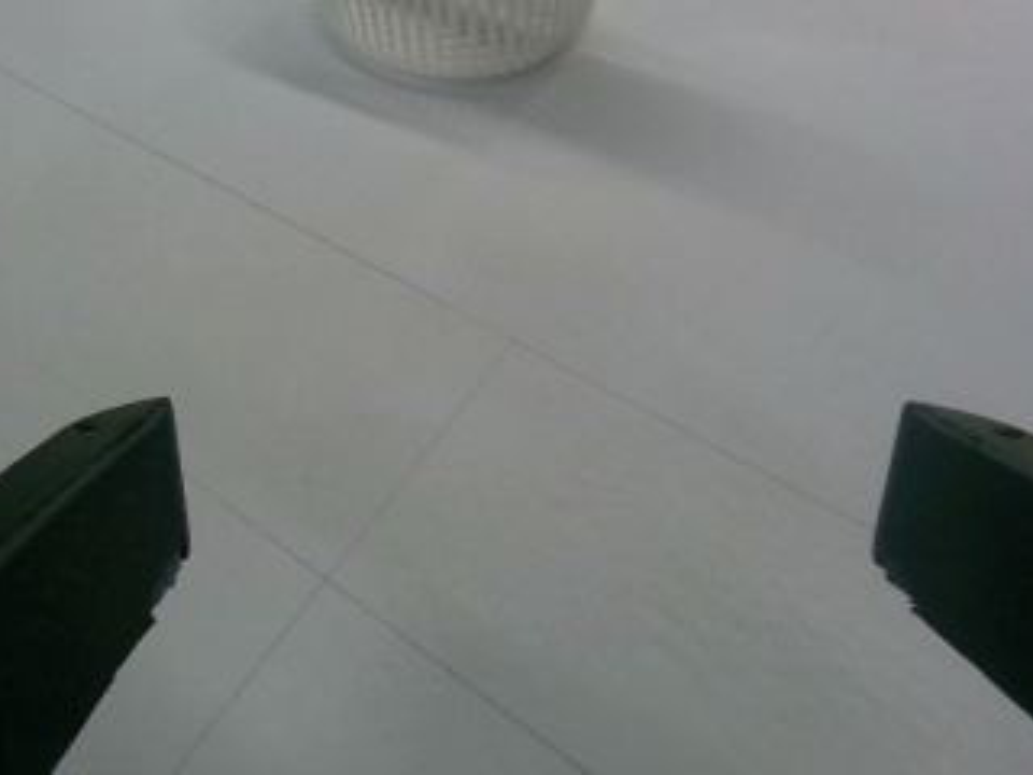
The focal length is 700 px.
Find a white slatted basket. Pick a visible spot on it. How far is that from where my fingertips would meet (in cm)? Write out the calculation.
Where the fingertips would meet: at (519, 427), depth ≈ 11.2 cm
White slatted basket: at (437, 40), depth ≈ 27.2 cm
Ahead = object depth - fingertip depth = 27.2 - 11.2 = 16.0 cm
Right of the fingertips ≈ -1.9 cm
Down from the fingertips ≈ -14.1 cm
Distance = √(ahead² + right² + down²) = √(16.0² + (-1.9)² + (-14.1)²) = 21.4 cm
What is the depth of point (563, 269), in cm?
24.0
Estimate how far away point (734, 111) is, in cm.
27.6
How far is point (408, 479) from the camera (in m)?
0.204
